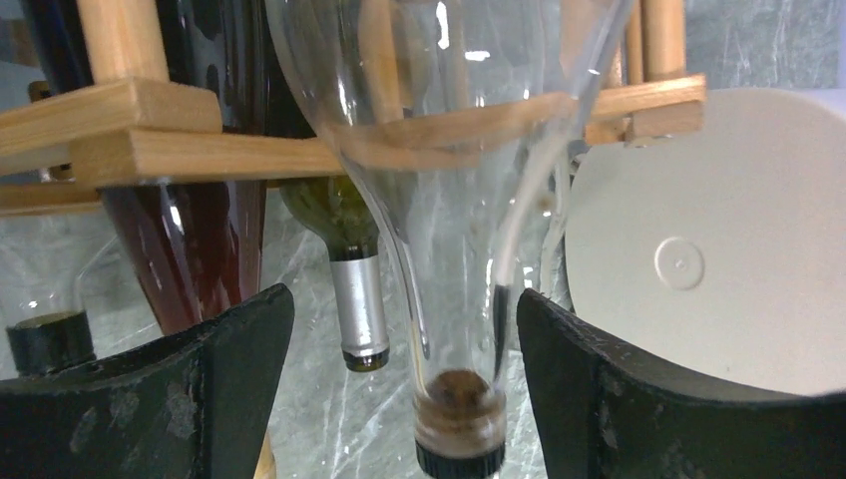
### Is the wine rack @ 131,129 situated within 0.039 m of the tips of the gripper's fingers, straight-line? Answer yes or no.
No.

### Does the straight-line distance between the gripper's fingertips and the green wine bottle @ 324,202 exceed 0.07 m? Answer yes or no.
Yes.

